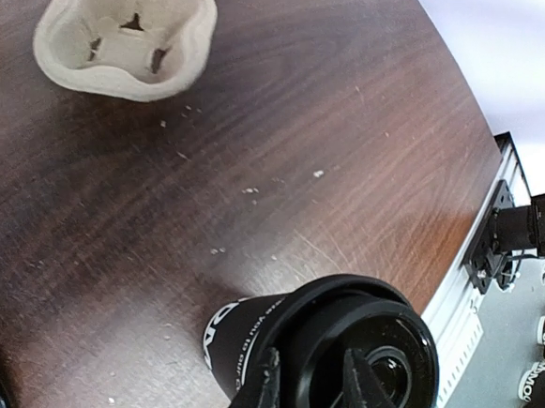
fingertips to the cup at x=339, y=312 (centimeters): 2
